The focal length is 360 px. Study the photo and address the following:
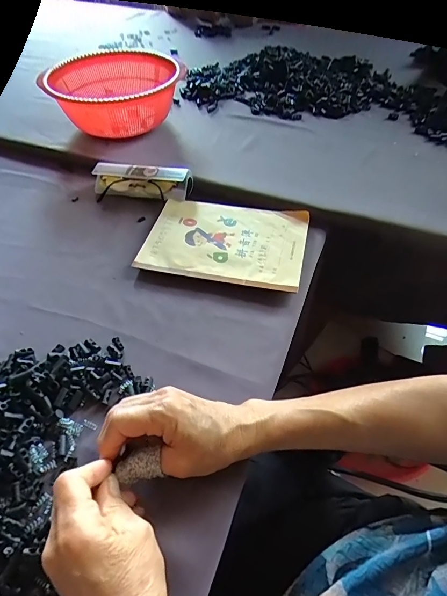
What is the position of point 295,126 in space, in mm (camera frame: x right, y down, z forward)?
(138, -328, 694)

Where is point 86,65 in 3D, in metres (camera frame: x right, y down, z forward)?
(-0.259, -0.439, 0.685)

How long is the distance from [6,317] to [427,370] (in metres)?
0.729

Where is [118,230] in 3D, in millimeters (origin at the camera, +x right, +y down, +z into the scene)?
(-153, -98, 530)

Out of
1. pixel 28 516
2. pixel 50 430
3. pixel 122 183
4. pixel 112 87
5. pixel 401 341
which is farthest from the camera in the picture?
pixel 401 341

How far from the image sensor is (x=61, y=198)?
1.906ft

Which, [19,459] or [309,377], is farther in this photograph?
[309,377]

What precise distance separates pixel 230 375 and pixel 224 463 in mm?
99

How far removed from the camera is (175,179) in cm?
53.6

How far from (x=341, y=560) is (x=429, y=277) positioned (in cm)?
41.2

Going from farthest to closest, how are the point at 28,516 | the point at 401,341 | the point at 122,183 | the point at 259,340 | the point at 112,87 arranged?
the point at 401,341 → the point at 112,87 → the point at 122,183 → the point at 259,340 → the point at 28,516

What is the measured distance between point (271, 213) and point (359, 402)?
0.302m

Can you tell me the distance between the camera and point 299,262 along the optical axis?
456 mm

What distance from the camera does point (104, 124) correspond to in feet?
2.133

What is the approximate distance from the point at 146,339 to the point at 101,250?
171 millimetres

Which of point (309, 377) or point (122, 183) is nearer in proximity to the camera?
point (122, 183)

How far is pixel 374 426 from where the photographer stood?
305mm

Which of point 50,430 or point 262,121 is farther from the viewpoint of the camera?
point 262,121

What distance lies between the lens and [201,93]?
29.87 inches

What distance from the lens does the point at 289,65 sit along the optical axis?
824 mm

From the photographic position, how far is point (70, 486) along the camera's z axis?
23.6 cm

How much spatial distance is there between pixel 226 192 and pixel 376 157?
29.6 cm

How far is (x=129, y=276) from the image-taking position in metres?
0.467
